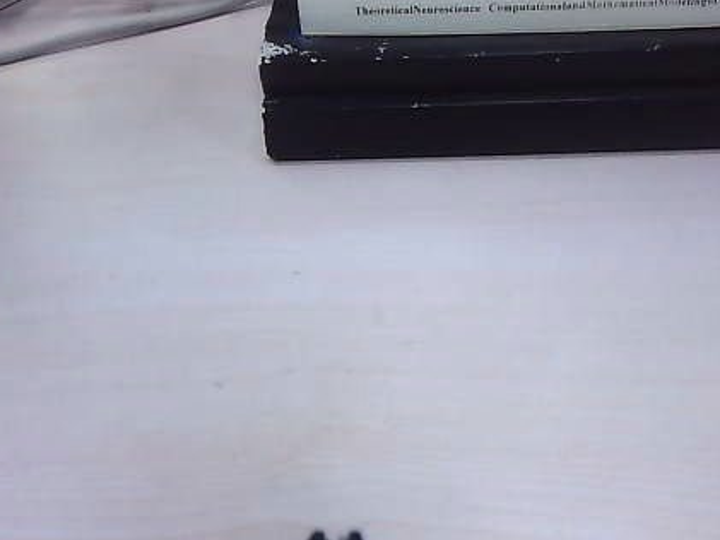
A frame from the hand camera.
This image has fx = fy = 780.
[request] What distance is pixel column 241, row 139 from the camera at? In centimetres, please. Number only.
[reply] 40.0
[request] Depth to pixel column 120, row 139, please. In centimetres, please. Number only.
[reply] 40.7
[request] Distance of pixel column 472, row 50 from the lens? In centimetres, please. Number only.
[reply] 35.9
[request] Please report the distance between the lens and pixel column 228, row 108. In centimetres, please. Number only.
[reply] 42.7
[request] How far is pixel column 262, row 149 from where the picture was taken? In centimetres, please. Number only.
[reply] 39.1
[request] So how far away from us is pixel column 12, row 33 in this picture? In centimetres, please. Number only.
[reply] 51.9
